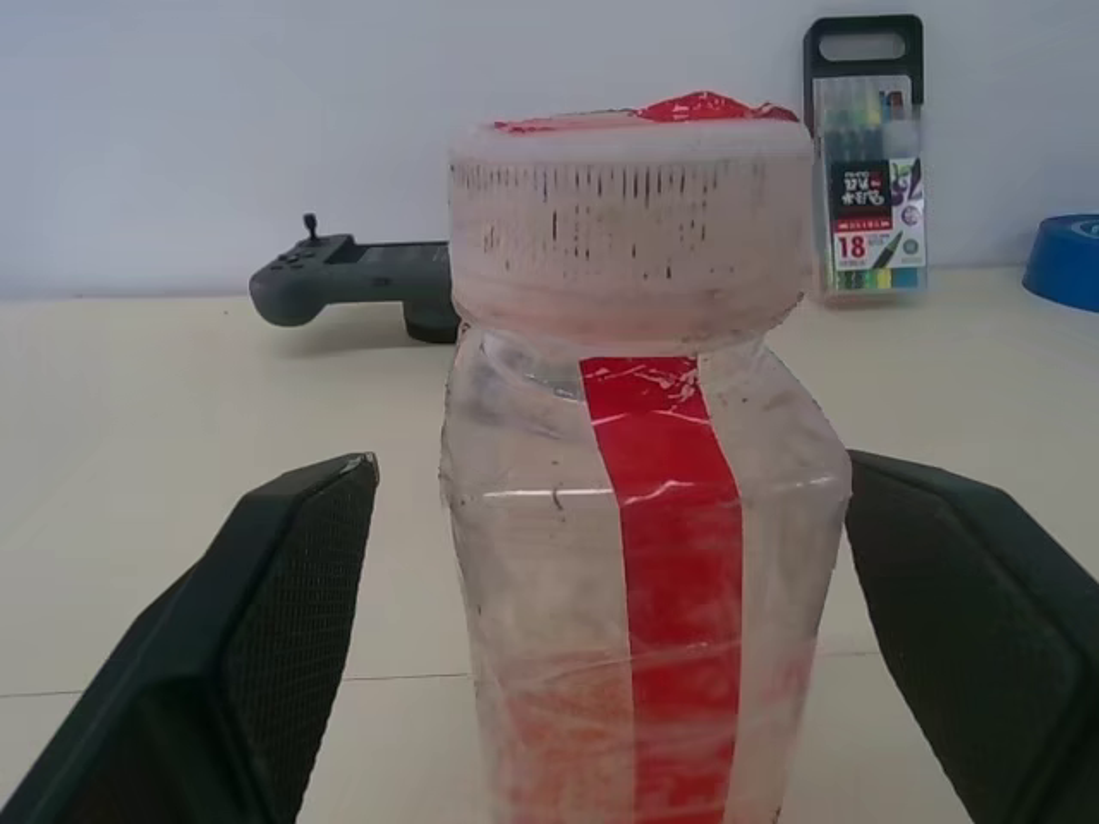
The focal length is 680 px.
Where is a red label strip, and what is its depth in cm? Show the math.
Pixel: (673, 481)
Opposite edges: (627, 594), (741, 581)
Apparent span = √((741 - 627)² + (594 - 581)²) = 115 px
True span ≈ 1.2 cm
Depth = focal length × true span / apparent span = 680 × 1.2 / 115 = 7.1 cm
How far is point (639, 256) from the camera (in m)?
0.07
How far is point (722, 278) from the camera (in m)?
0.07
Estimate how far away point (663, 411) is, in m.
0.07
